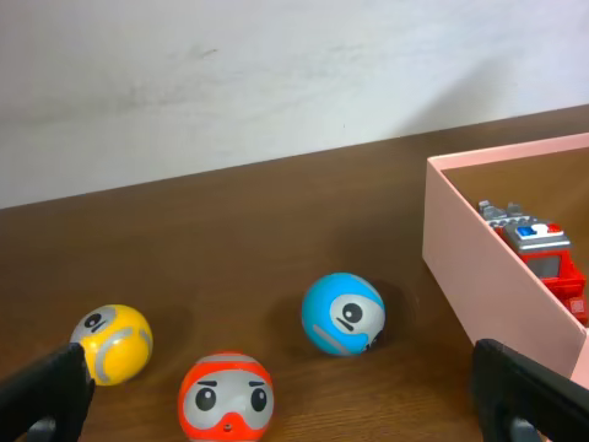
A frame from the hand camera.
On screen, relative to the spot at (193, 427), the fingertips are higher.
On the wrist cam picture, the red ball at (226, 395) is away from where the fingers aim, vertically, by 4.4 in down.
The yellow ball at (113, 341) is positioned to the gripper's left.
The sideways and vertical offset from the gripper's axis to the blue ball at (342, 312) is 1.6 in to the right and 3.8 in down.
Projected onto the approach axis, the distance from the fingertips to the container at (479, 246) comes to 6.0 in.
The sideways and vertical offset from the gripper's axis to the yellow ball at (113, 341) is 4.6 in to the left and 4.9 in down.
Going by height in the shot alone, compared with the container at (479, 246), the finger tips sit lower.
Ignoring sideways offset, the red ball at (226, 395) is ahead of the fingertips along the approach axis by 3.3 in.
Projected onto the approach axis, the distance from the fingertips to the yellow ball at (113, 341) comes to 5.5 in.
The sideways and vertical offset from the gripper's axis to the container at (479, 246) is 5.0 in to the right and 2.2 in down.
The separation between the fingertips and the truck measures 9.3 in.
